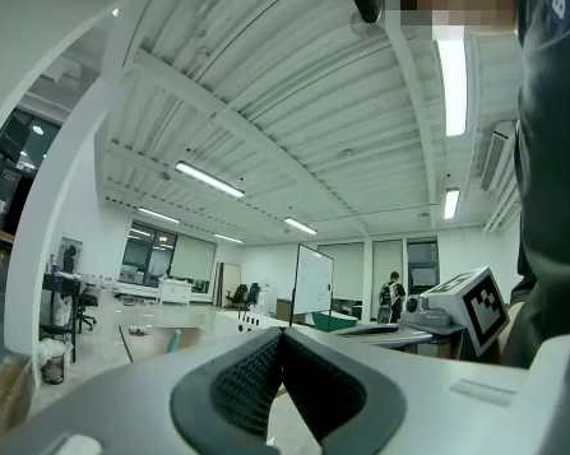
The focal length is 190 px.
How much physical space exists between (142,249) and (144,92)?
171.58 inches

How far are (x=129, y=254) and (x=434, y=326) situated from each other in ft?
20.220

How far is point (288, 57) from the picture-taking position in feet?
4.189

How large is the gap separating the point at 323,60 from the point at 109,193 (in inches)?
213.37

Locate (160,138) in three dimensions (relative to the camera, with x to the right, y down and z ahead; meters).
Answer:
(-1.737, -1.266, 2.267)

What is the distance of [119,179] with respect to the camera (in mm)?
3366

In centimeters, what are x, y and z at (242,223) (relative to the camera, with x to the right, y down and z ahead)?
(-113.7, -10.9, 510.8)

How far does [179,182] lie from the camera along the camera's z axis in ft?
10.253

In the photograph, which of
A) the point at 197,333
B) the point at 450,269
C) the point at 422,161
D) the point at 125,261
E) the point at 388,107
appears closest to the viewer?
the point at 197,333

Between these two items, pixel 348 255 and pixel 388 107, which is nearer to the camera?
pixel 388 107

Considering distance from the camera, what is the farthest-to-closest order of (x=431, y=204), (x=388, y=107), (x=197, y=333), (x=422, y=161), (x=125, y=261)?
(x=125, y=261) → (x=431, y=204) → (x=422, y=161) → (x=388, y=107) → (x=197, y=333)

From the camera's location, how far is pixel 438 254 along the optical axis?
3.393 metres

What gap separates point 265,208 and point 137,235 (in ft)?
12.033

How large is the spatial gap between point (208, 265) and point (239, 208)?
2005 millimetres

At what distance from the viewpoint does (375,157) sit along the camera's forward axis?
7.573ft

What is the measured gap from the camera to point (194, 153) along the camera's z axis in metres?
2.597

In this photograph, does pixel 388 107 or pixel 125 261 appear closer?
pixel 388 107

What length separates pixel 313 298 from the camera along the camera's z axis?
240.3cm

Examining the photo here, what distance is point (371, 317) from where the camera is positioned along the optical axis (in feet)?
12.510

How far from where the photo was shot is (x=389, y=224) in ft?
13.112

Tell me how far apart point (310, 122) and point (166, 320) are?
4.413 m

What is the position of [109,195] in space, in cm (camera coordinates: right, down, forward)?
(-463.8, -88.3, 396.1)

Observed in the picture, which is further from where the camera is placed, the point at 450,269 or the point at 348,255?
the point at 348,255
